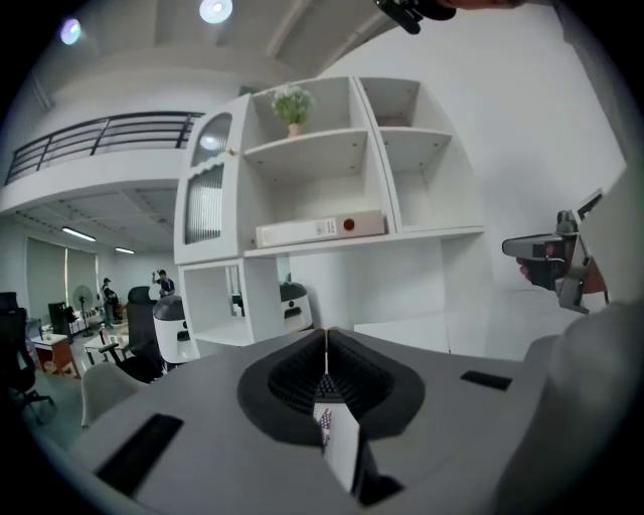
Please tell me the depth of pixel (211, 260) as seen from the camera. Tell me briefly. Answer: Roughly 381 mm.
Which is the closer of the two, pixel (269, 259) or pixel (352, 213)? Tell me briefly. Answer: Pixel (352, 213), it seems.
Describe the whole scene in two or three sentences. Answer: A gripper with black jaws holds a thin, pale item in front of a white shelving unit that has a potted plant with white flowers and a box file lying on its side. To the left is an open office with chairs, desks, a fan and people in the background, below a balcony with a dark railing. Another hand-held device is visible on the right.
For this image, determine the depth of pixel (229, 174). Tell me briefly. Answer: About 376 mm.
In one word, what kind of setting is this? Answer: Office
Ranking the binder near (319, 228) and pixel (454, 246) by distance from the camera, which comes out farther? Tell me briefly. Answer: The more distant is pixel (454, 246).
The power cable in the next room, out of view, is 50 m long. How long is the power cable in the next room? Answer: 50 m
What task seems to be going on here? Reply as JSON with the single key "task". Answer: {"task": "handling a thin, pale item with a gripper in front of a white shelving unit"}
